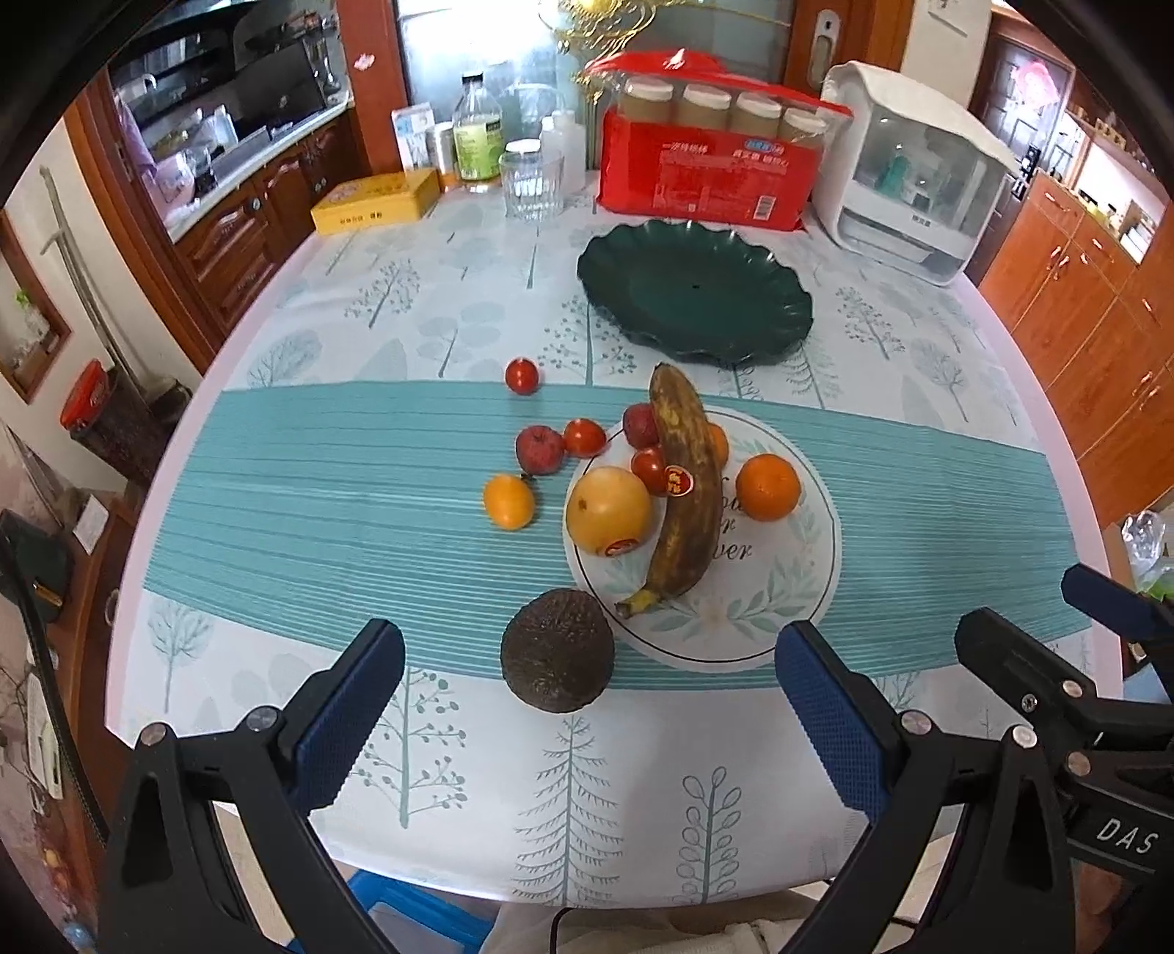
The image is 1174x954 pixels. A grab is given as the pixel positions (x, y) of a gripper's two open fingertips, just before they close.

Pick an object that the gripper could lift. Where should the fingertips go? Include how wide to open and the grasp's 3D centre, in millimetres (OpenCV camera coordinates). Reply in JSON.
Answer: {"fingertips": [[494, 389], [552, 379]], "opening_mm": 47, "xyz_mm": [-49, -91, 352]}

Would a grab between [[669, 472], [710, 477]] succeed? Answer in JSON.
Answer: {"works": false, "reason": "too_narrow"}

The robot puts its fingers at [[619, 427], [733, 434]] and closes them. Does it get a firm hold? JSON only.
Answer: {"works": true}

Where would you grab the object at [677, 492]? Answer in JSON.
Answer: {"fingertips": [[637, 471], [740, 478]]}

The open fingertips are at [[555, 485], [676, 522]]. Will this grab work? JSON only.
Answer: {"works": false, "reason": "blocked"}

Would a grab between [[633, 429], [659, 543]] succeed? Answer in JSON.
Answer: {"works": false, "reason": "slips"}

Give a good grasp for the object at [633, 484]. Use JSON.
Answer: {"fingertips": [[555, 484], [647, 577]]}

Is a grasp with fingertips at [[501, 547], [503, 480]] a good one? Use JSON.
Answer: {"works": true}

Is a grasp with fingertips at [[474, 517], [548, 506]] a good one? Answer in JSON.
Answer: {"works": true}

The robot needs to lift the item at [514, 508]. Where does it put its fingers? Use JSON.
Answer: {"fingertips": [[474, 523], [550, 500]]}

